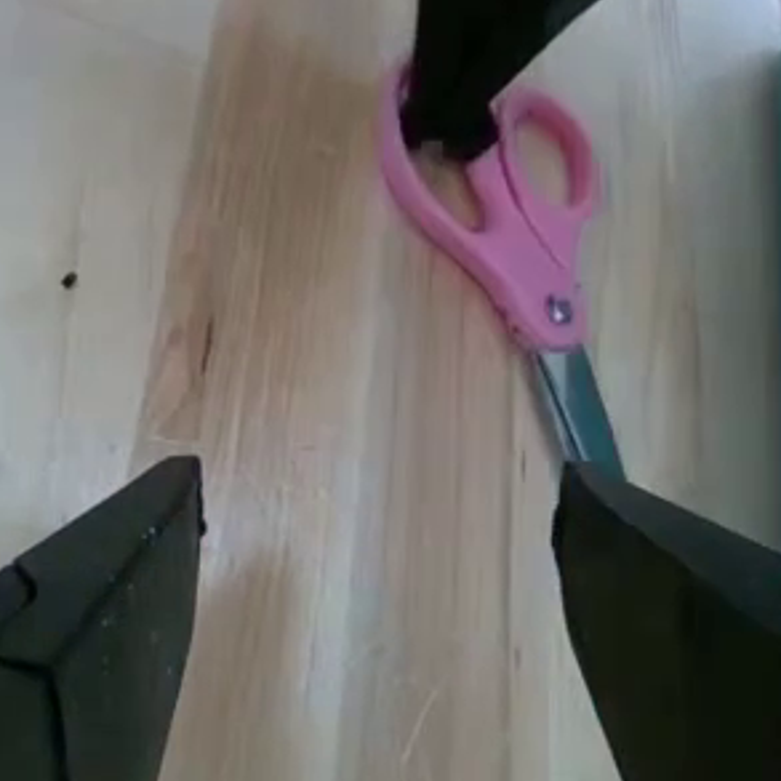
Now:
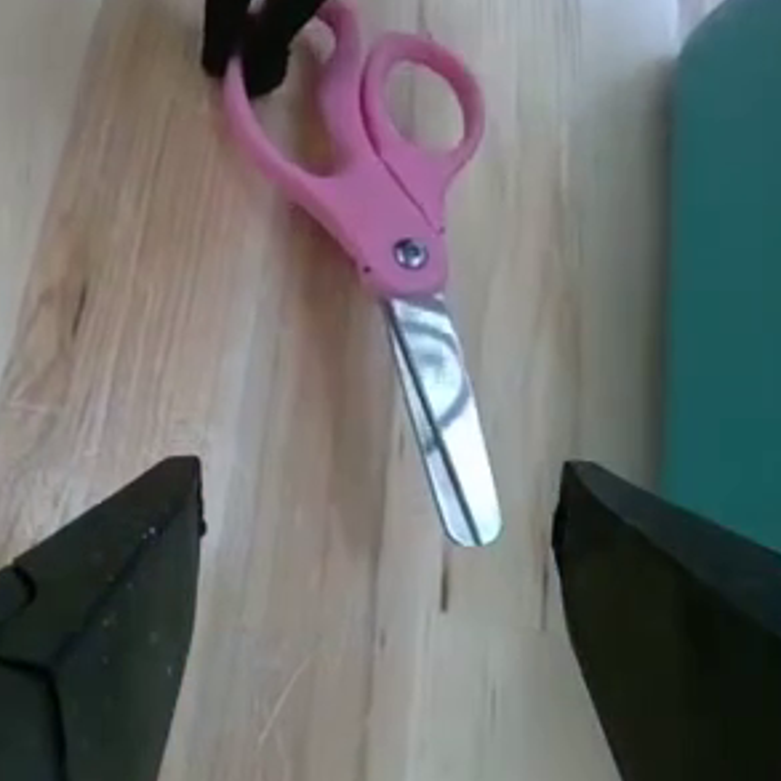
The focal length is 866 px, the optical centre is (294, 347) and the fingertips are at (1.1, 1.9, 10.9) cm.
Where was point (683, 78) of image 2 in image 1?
out of view
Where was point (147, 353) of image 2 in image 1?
[273, 385]
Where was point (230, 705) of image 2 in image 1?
[371, 724]
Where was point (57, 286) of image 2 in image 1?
[185, 325]
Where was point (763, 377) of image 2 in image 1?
out of view
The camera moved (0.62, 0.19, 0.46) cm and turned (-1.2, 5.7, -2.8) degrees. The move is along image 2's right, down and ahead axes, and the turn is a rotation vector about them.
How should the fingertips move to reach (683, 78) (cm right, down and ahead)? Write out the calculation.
Match in image 1: out of view, so can't triangulate
Depth ~ 25.1 cm
Right of the camera ~ 11.4 cm
Down from the camera ~ -7.9 cm
From the fingertips = (right, down, depth) - fingertips = (11.4, -7.9, 25.1) - (1.1, 1.9, 10.9) = (10.3, -9.8, 14.2) cm
Between the fingers? no
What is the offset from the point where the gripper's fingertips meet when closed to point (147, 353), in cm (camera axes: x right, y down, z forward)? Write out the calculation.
Match in image 1: (273, 385)
Lens distortion: small
With the camera's turn undone = (273, 385) rotated by (1.2, -5.7, 2.8) degrees = (185, 364)
Disparity in x = 185 - 147 = 38 px
Pixels from centre = 185 - 294 = -109 px
Depth = (focal length * move right - pixels from centre * move ahead) / disparity = (866 * 0.62 - (-109) * 0.46) / 38 = (536.92 - (-50.14)) / 38 = 587.06 / 38 = 15.4 cm
Right of the camera = (x - centre x) * depth / focal length = (147 - 294) * 15.4 / 866 = -2.6 cm
Down from the camera = (y - centre y) * depth / focal length = (353 - 347) * 15.4 / 866 = 0.1 cm
From the fingertips = (right, down, depth) - fingertips = (-2.6, 0.1, 15.4) - (1.1, 1.9, 10.9) = (-3.7, -1.8, 4.5) cm
Between the fingers? no
